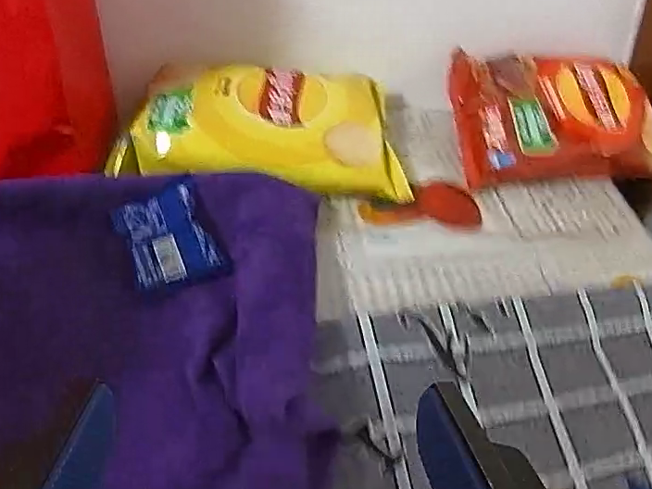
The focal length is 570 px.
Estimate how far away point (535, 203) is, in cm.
37.1
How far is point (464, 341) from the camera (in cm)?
27.2
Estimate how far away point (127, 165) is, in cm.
35.4
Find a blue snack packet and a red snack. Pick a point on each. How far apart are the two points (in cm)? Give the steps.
Blue snack packet: pixel (174, 251), depth ≈ 30.6 cm
Red snack: pixel (530, 117), depth ≈ 37.2 cm
Difference in the image plane ≈ 25.7 cm
Depth difference = 37.2 - 30.6 = 6.6 cm
Straight-line distance = sqrt(difference in the image plane^2 + depth difference^2) = sqrt(25.7^2 + 6.6^2) = 26.5 cm
